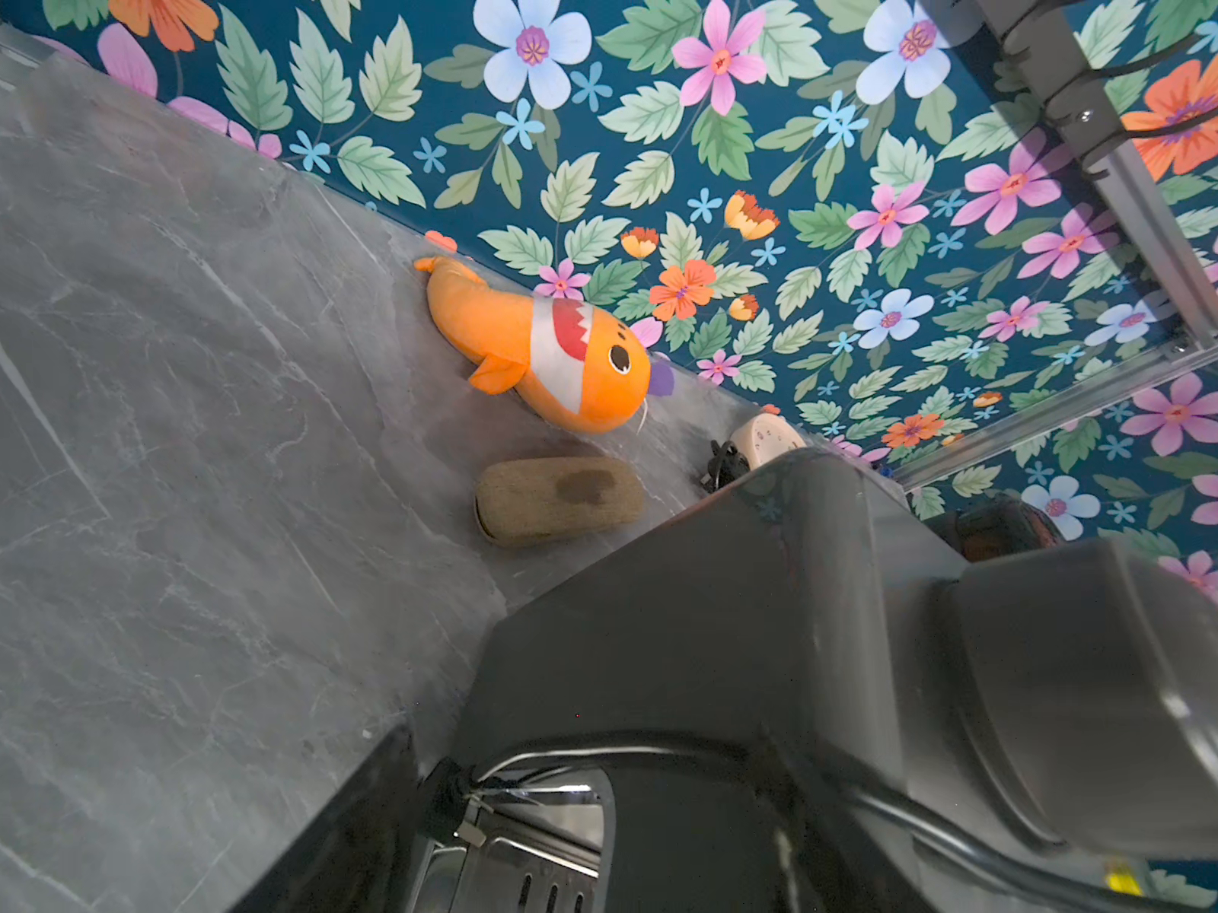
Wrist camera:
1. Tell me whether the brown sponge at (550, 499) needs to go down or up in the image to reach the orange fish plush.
up
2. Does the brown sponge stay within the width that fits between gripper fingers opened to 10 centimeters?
Yes.
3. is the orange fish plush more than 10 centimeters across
No.
